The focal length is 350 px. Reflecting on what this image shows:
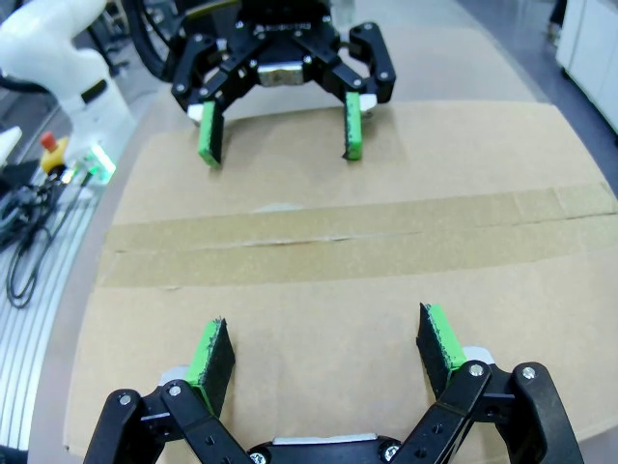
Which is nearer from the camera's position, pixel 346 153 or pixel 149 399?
pixel 149 399

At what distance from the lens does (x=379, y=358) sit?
132 millimetres

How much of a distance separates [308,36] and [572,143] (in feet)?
0.671

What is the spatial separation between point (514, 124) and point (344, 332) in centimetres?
20.7

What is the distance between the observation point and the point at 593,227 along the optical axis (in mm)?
157

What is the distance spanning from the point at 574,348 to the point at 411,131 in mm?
173

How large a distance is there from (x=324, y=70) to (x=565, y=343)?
0.210 m

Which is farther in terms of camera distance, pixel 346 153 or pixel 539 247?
pixel 346 153

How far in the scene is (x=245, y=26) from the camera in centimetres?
21.4

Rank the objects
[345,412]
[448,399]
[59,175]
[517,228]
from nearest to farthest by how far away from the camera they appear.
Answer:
[448,399] → [345,412] → [517,228] → [59,175]

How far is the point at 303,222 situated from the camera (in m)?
0.183

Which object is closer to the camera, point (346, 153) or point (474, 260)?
point (474, 260)

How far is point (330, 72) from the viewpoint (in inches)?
8.27

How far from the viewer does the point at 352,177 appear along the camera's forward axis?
212 mm

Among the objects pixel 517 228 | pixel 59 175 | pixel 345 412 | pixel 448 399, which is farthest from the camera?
pixel 59 175

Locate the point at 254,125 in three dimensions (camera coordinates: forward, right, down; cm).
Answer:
(25.8, -4.6, -8.7)

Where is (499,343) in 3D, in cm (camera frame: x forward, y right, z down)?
(12.8, 7.8, 4.4)

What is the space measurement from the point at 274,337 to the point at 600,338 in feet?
0.497

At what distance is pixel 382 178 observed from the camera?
20.8cm

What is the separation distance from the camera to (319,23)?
0.696 ft

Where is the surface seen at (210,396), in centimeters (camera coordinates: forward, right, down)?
(10.2, -3.4, 5.1)

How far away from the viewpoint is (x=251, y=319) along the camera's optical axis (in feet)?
0.492

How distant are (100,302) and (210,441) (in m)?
0.131
